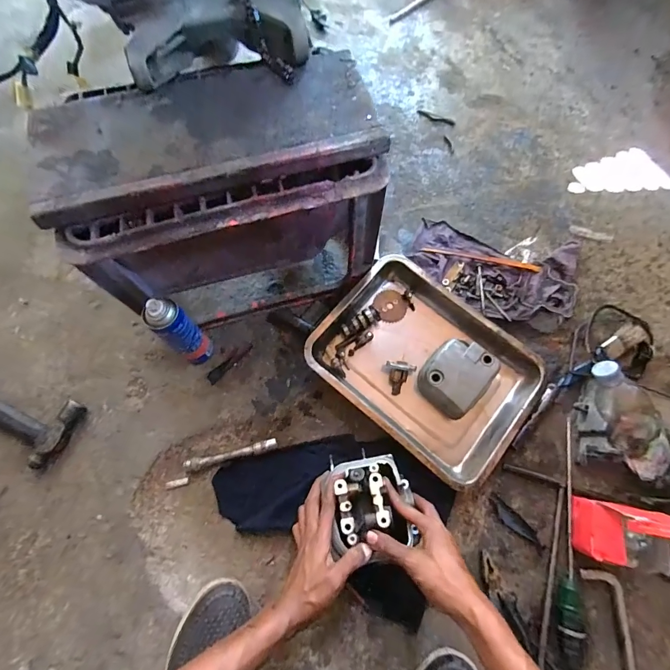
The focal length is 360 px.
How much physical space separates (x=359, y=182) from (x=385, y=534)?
0.445 meters

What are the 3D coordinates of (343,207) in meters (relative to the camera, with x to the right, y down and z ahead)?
(0.011, -0.170, 0.486)

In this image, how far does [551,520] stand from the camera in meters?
0.582

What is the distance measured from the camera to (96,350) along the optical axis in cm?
66.3

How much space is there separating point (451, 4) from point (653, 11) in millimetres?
509

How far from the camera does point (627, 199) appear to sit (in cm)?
76.9

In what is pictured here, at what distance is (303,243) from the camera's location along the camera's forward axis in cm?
53.0

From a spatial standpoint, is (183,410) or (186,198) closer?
(186,198)

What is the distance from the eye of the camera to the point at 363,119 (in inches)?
17.78

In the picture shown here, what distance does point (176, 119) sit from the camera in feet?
1.501

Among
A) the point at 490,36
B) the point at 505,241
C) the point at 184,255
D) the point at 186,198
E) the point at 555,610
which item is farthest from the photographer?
the point at 490,36

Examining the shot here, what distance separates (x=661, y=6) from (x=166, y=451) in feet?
5.052

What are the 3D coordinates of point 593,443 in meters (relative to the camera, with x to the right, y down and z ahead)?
(0.419, 0.176, 0.591)

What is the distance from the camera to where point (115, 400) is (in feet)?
2.041

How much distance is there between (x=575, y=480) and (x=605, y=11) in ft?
3.787

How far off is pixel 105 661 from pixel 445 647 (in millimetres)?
467

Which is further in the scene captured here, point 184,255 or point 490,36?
point 490,36

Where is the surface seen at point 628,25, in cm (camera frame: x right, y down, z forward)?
(74.2, -78.3, 92.1)

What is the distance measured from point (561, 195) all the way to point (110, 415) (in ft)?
3.217

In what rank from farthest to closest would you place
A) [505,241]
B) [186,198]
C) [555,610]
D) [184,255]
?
[505,241], [555,610], [184,255], [186,198]

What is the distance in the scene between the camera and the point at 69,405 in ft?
1.970

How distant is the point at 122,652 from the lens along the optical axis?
19.79 inches

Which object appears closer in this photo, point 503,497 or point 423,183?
point 503,497
